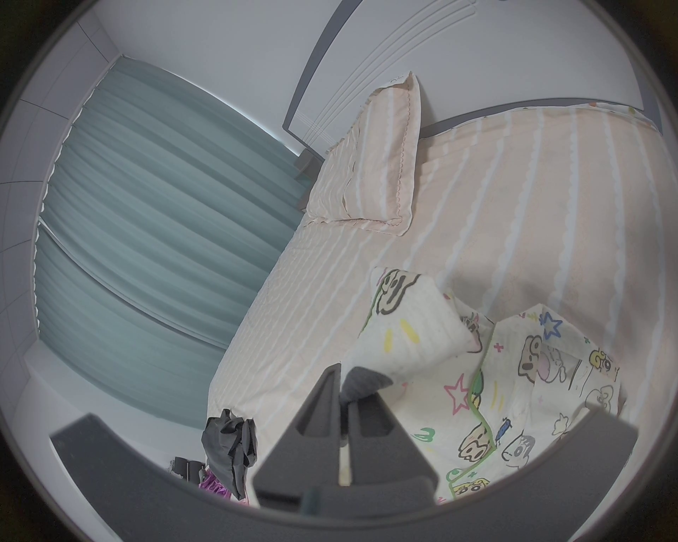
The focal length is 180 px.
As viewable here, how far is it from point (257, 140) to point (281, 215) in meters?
0.64

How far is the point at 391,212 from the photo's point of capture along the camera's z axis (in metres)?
0.40

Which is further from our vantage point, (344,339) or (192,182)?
(192,182)

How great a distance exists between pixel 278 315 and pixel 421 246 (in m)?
0.58

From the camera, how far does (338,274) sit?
48.8 cm

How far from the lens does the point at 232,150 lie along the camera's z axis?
3.593 ft

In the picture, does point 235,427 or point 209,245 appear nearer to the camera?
point 235,427

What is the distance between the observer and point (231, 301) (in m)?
1.39

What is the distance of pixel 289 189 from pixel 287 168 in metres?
0.18

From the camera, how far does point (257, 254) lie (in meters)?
1.40

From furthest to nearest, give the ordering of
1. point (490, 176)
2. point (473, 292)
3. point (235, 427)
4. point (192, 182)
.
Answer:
point (192, 182)
point (235, 427)
point (490, 176)
point (473, 292)

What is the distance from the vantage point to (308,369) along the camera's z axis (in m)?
0.39

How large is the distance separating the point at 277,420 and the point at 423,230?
55.9 cm

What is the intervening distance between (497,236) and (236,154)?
1582 millimetres

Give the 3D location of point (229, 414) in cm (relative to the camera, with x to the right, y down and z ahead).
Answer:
(-45.5, 59.2, 56.5)

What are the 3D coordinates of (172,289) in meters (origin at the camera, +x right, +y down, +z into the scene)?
(-1.341, 0.147, 1.150)

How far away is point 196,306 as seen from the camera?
1.27 m

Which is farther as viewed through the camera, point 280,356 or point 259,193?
point 259,193

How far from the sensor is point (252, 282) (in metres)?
1.43

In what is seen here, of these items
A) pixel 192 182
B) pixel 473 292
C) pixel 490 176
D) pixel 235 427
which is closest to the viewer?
pixel 473 292

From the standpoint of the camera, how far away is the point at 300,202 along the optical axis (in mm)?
1443

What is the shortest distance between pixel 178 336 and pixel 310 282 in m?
1.56

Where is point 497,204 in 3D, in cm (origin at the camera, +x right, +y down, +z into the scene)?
(25.5, -10.7, 22.6)
